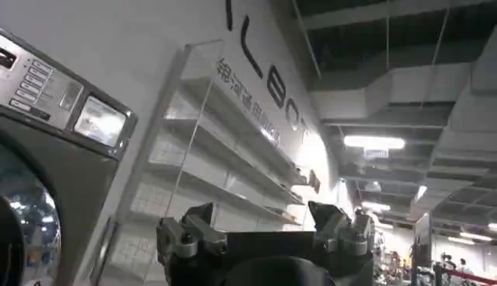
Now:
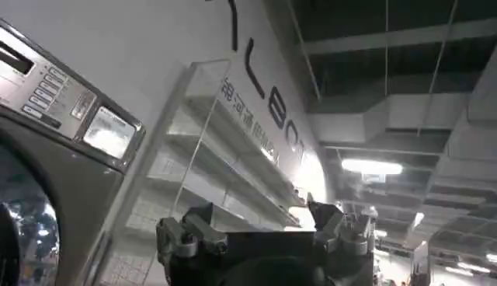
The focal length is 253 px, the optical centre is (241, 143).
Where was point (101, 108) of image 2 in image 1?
[89, 98]
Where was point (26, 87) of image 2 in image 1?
[12, 81]
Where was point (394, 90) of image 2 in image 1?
[396, 63]
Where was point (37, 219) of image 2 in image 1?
[38, 207]
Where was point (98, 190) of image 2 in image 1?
[93, 178]
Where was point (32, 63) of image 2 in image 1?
[14, 57]
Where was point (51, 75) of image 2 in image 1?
[35, 68]
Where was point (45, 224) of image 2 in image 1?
[46, 211]
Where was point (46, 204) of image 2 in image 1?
[45, 194]
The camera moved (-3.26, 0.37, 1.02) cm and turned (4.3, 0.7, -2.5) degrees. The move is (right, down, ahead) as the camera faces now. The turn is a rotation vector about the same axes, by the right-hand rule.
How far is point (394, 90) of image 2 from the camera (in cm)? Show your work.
In image 1: (396, 63)
Lens distortion: small
Corrected for the turn = (396, 63) rotated by (-4.3, -0.7, 2.5) degrees = (392, 90)
Disparity in x = 392 − 394 = -2 px, too small to triangulate
Depth by eye ≈ 386.3 cm
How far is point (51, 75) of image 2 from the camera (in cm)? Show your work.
In image 1: (35, 68)
Lens distortion: small
Corrected for the turn = (35, 68) rotated by (-4.3, -0.7, 2.5) degrees = (37, 79)
Disparity in x = 37 − 51 = -14 px
Pixels from centre = 37 − 241 = -204 px
Depth = (focal length × move right − pixels from centre × move ahead) ÷ disparity = (253 × (-3.26) − (-204) × 1.02) ÷ (-14) = (-824.78 − (-208.08)) ÷ (-14) = -616.7 ÷ (-14) = 44.1 cm
